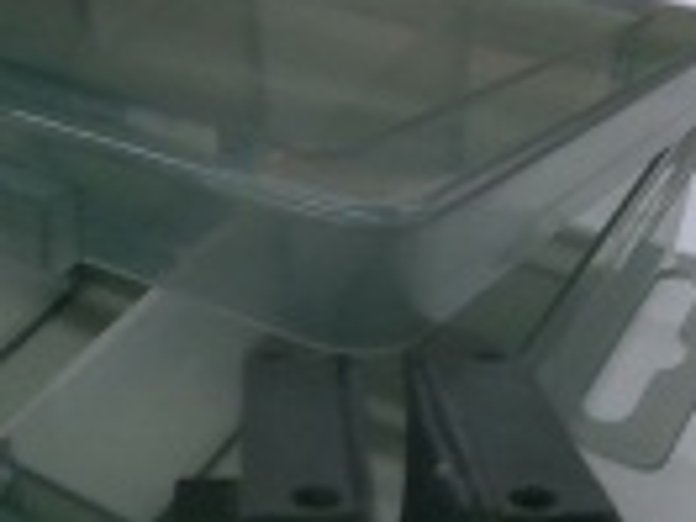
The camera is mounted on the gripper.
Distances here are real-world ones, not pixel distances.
<question>Tell me how far it is between the spot at pixel column 123, row 171 and the spot at pixel column 271, row 255.</question>
<answer>1.5 centimeters</answer>
<question>How far does the camera sit from the spot at pixel column 271, row 255?
[A] 9.3 centimeters
[B] 2.0 centimeters
[C] 1.0 centimeters
[D] 4.3 centimeters</question>
<answer>A</answer>
<question>Which is farther away in this picture, the spot at pixel column 76, row 7 or the spot at pixel column 123, row 171?
[A] the spot at pixel column 123, row 171
[B] the spot at pixel column 76, row 7</question>
<answer>B</answer>
<question>Tell me if the spot at pixel column 176, row 218 is beyond 4.6 centimeters from the camera.
[A] Yes
[B] No</question>
<answer>A</answer>
<question>Looking at this photo, what's the depth of the spot at pixel column 340, row 487?
[A] 3.8 centimeters
[B] 1.0 centimeters
[C] 2.0 centimeters
[D] 7.6 centimeters</question>
<answer>D</answer>
<question>How far is the spot at pixel column 81, row 13 from me, looking through this camera?
[A] 22.3 centimeters
[B] 35.2 centimeters
[C] 55.5 centimeters
[D] 87.6 centimeters</question>
<answer>A</answer>
<question>From where this photo was taken, how far away is the spot at pixel column 308, row 261?
[A] 9.1 centimeters
[B] 5.5 centimeters
[C] 3.3 centimeters
[D] 15.2 centimeters</question>
<answer>A</answer>
